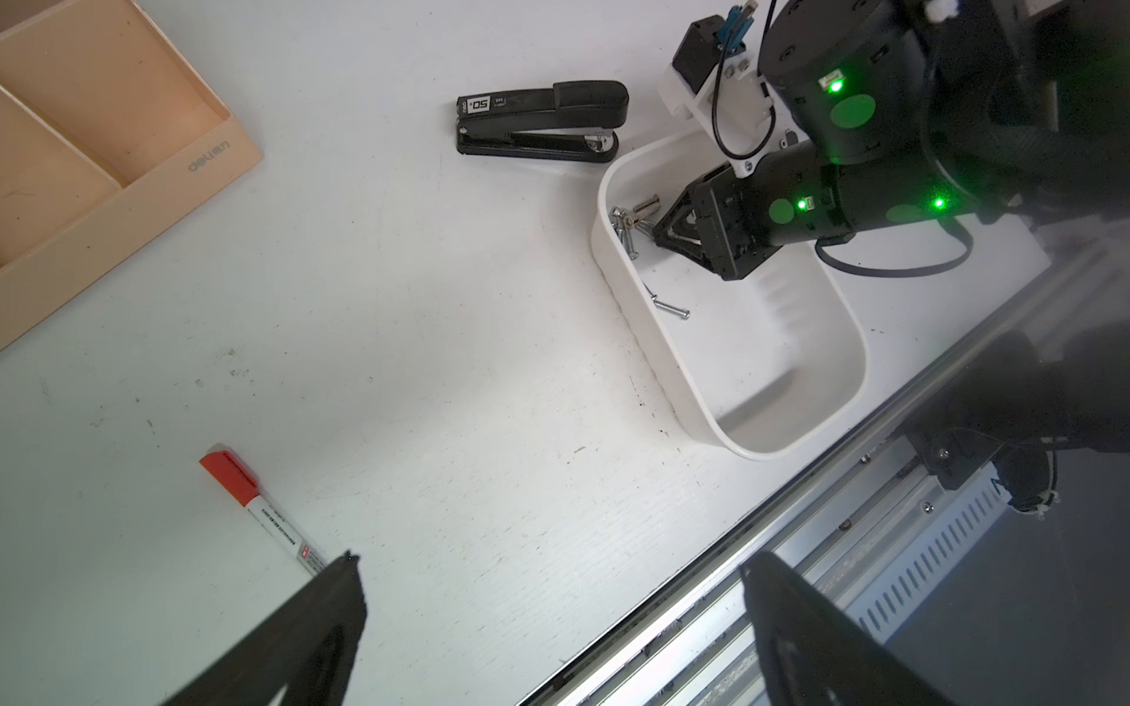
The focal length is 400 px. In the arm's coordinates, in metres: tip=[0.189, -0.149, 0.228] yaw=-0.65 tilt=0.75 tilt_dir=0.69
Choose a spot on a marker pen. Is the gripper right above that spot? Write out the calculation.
Marker pen: at (263, 507)
Spot straight below the gripper: (501, 494)
Gap right in the picture: about -0.161 m
Gap up in the picture: about -0.004 m
Picture right, in the arm's axes = (cos(yaw), sin(yaw)) = (cos(-0.65), sin(-0.65)) = (0.796, -0.605)
Picture up, in the arm's axes = (-sin(yaw), cos(yaw)) = (0.605, 0.796)
Move = gap right * picture right + gap up * picture up = -0.161 * (0.796, -0.605) + (-0.004) * (0.605, 0.796) = (-0.131, 0.094) m
Target = tip + move = (0.189, -0.149) + (-0.131, 0.094) = (0.058, -0.055) m
Distance to move = sqrt((-0.131)^2 + 0.094^2) = 0.161 m
Lined up (within 0.02 m)? 0.161 >= 0.02, so no
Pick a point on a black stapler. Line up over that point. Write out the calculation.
Black stapler: at (537, 119)
Spot straight below the gripper: (501, 494)
Gap right in the picture: about 0.019 m
Gap up in the picture: about 0.291 m
Picture right, in the arm's axes = (cos(yaw), sin(yaw)) = (cos(-0.65), sin(-0.65)) = (0.796, -0.605)
Picture up, in the arm's axes = (-sin(yaw), cos(yaw)) = (0.605, 0.796)
Move = gap right * picture right + gap up * picture up = 0.019 * (0.796, -0.605) + 0.291 * (0.605, 0.796) = (0.191, 0.220) m
Target = tip + move = (0.189, -0.149) + (0.191, 0.220) = (0.380, 0.071) m
Distance to move = sqrt(0.191^2 + 0.220^2) = 0.291 m
Already lined up (within 0.02 m)? 0.291 >= 0.02, so no
